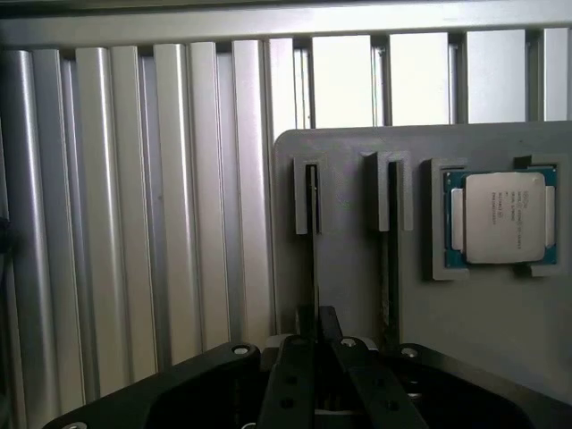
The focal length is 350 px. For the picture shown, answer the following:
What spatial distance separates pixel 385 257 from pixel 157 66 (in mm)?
152

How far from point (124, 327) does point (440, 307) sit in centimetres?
16.5

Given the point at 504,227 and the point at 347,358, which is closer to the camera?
the point at 347,358

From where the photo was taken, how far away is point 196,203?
0.607 feet

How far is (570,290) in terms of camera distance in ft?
0.582

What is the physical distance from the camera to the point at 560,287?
0.582 feet

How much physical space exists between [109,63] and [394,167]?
0.155 m

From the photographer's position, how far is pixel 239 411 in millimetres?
102

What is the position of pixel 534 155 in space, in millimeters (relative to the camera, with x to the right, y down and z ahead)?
(118, -30, 165)

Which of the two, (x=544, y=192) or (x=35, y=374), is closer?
(x=544, y=192)

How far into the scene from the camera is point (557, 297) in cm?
17.8

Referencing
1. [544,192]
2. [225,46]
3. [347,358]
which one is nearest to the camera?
[347,358]

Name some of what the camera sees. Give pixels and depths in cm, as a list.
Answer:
- counter (134, 222): 18.5 cm
- ram (313, 232): 15.4 cm
- holder (349, 268): 17.8 cm

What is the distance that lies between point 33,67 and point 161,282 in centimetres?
13.1

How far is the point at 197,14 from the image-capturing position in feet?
0.592

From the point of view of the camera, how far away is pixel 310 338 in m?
0.117

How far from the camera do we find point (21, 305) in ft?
0.607

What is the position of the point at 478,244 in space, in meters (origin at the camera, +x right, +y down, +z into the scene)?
(0.090, 0.012, 0.163)
